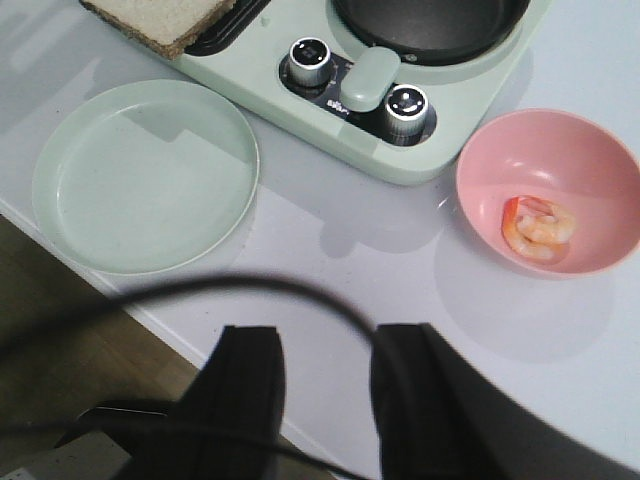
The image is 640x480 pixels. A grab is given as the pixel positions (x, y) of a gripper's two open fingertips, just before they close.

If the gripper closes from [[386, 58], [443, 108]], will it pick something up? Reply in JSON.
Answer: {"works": false, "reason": "slips"}

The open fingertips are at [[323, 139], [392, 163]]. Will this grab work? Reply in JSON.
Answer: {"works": false, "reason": "misses"}

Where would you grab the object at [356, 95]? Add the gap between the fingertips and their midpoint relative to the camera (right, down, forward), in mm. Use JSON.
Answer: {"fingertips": [[336, 86], [401, 109]], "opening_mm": 52, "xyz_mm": [38, -97, 366]}

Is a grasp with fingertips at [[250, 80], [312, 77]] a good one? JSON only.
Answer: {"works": false, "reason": "finger_hits_object"}

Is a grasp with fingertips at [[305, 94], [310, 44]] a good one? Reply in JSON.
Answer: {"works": true}

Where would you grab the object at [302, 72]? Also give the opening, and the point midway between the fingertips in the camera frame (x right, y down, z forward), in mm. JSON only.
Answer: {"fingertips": [[276, 70], [345, 68]], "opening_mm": 54, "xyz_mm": [-5, -126, 390]}

